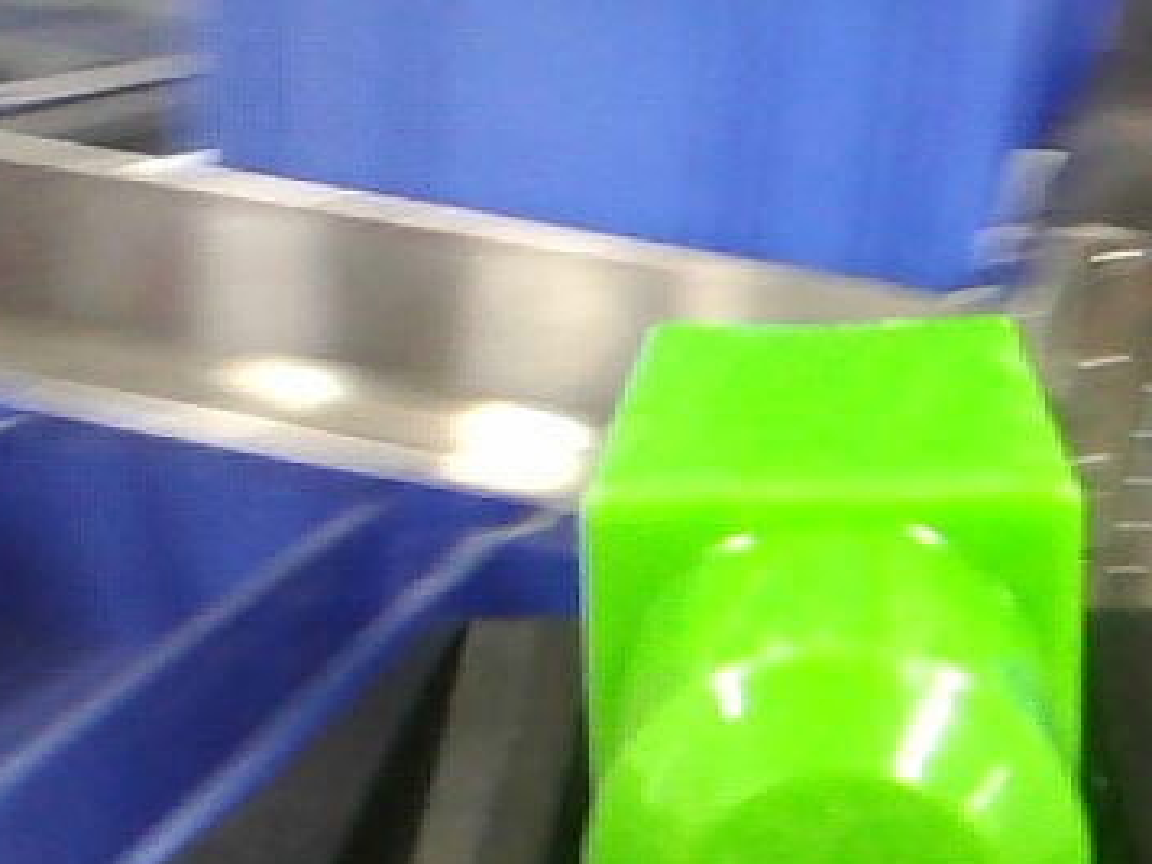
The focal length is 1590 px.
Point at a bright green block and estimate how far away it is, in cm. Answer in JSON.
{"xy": [839, 846], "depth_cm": 8.6}
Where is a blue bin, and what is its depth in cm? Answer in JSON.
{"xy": [813, 85], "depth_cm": 58.8}
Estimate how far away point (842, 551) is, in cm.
9.5
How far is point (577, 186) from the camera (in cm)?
62.8
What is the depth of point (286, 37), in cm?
64.8
